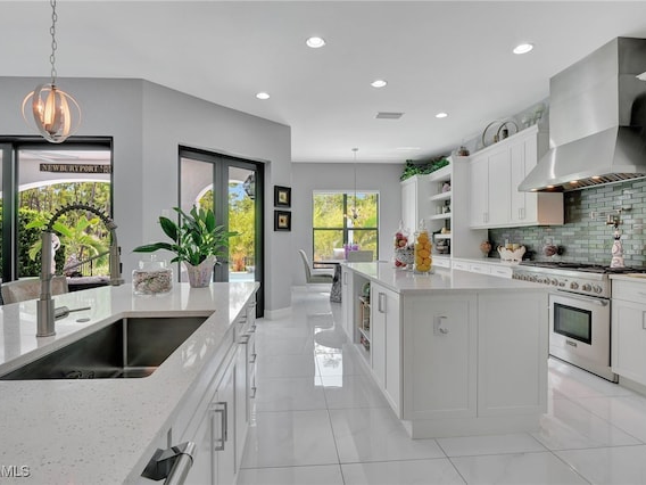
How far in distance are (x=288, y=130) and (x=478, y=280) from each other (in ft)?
13.2

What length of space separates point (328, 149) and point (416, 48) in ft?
12.5

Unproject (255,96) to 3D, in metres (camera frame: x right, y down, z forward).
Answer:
(-0.81, -1.74, 4.38)

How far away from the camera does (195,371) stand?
85 cm

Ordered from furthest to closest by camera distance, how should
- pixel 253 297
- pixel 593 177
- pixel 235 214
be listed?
pixel 235 214 → pixel 593 177 → pixel 253 297

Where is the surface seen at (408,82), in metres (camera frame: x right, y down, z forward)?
(0.92, -1.72, 4.00)

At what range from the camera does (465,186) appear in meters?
5.94

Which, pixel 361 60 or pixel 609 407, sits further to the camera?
pixel 361 60

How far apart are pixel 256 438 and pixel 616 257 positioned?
347 cm

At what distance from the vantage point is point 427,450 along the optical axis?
206cm

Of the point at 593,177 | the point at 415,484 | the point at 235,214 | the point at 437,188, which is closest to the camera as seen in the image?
the point at 415,484

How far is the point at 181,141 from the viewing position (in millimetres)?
4311

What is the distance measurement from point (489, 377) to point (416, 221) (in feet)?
17.0

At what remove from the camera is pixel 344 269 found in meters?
4.30

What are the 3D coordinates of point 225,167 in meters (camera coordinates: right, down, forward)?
(-1.34, -1.02, 5.06)

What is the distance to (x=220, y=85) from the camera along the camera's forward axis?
4069mm

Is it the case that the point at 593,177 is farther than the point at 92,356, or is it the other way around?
the point at 593,177

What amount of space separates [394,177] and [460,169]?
2.48 m

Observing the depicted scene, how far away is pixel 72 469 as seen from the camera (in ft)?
1.55

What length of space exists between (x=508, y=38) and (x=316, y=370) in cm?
326

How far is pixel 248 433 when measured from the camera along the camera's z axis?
222 centimetres

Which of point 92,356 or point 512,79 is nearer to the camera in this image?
point 92,356

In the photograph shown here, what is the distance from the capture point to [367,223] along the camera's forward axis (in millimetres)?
8415
